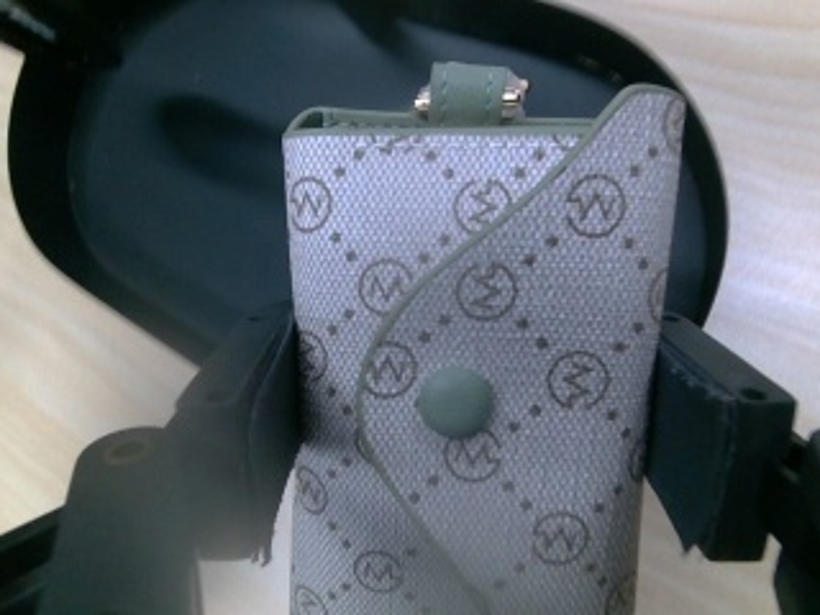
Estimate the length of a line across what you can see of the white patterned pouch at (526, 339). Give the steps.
Real span ~ 5.2 cm
Edge pixels: (301, 339), (657, 339)
Span in the image = 657 - 301 = 356 px
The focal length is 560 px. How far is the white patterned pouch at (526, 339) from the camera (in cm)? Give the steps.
Depth = focal length * real span / span in the image = 560 * 5.2 / 356 = 8.2 cm
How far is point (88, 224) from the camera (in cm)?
26.5
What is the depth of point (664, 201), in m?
0.075
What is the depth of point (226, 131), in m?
0.237
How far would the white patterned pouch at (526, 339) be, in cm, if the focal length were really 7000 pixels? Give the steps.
Depth = focal length * real span / span in the image = 7000 * 5.2 / 356 = 102.2 cm
